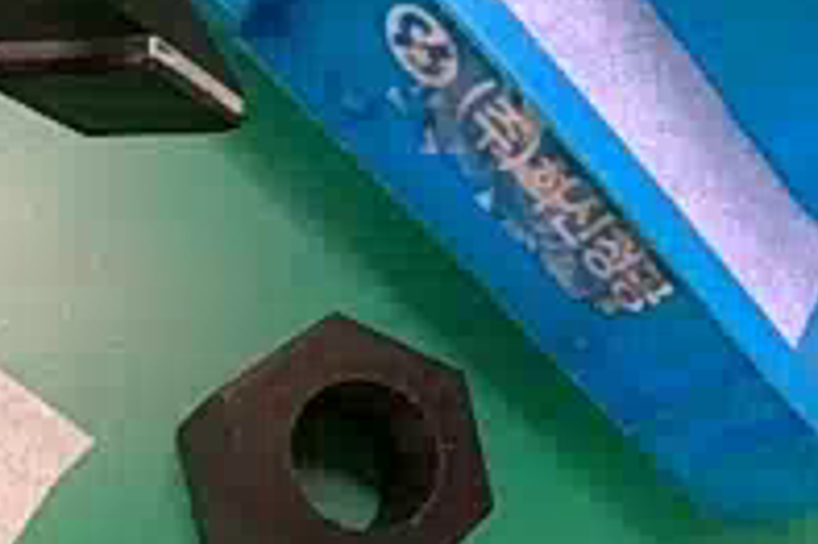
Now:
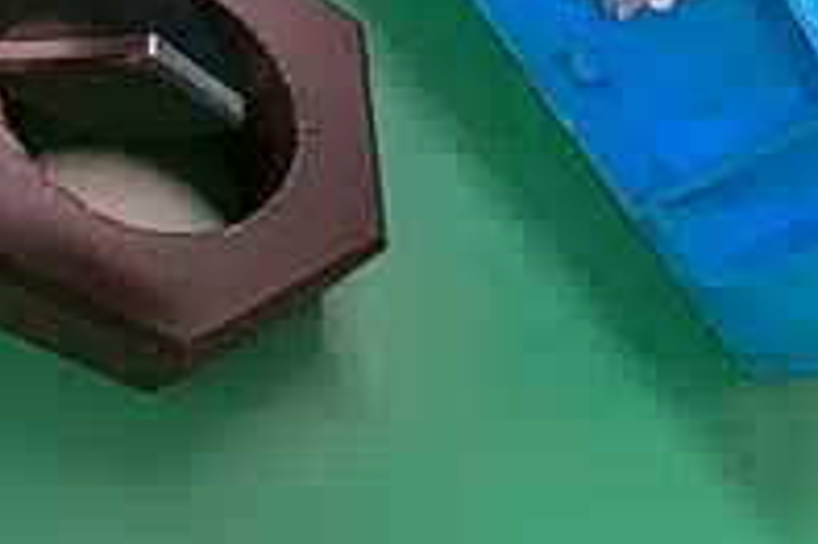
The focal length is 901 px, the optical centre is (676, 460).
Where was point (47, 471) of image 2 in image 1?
out of view
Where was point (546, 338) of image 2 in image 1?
[574, 526]
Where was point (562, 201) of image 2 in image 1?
[573, 427]
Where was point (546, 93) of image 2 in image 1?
[555, 359]
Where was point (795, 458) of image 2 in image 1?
out of view
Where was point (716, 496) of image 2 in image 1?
out of view
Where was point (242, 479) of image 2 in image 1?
out of view
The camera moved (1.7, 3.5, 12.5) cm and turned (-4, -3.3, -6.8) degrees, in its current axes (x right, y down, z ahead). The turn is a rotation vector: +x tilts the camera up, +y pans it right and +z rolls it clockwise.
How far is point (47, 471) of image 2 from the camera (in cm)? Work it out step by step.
Match in image 1: out of view, so can't triangulate
Depth by eye ≈ 19.4 cm
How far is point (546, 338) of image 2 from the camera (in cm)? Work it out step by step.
Match in image 1: (574, 526)
Lens distortion: small
Corrected for the turn = (574, 526) rotated by (4, 3.3, 6.8) degrees = (623, 454)
Parallax in y = 454 - 338 = 116 px
Pixels from centre = 454 - 460 = -6 px
Depth = (focal length * move down - pixels from centre * move ahead) / parallax = (901 * 3.5 - (-6) * 12.5) / 116 = (3153.5 - (-75)) / 116 = 3228.5 / 116 = 27.8 cm
